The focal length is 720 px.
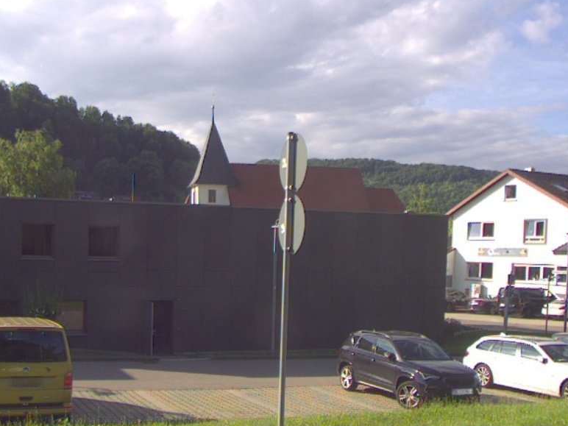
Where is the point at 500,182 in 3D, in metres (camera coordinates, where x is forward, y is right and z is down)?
(59.02, 16.00, -2.02)

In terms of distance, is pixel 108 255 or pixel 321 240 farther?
pixel 321 240

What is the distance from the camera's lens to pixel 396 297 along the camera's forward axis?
32927mm

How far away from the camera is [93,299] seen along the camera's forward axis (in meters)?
26.7

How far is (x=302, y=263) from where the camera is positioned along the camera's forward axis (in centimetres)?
3081

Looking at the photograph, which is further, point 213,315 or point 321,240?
point 321,240

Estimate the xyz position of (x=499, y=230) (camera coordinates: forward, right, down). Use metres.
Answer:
(58.68, 15.91, 1.47)

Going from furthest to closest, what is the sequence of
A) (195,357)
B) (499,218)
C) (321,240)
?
1. (499,218)
2. (321,240)
3. (195,357)

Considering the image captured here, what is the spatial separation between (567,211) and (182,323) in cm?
3525

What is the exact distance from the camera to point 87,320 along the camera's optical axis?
87.2ft

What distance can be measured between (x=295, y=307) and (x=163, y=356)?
8.02 meters

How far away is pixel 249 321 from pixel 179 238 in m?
4.50

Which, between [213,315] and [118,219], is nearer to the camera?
[118,219]

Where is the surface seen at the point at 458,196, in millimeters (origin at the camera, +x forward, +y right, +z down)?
(61314, 13476, -1120)

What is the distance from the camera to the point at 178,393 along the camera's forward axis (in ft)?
56.1

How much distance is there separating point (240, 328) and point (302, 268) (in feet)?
11.9

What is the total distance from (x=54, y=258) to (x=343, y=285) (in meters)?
12.4

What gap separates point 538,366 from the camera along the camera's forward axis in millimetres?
20206

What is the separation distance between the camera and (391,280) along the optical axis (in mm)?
32948

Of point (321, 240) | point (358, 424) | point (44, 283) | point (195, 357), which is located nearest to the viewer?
point (358, 424)

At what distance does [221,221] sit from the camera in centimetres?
2923

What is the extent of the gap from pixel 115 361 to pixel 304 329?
10491mm

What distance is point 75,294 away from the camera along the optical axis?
2656 cm
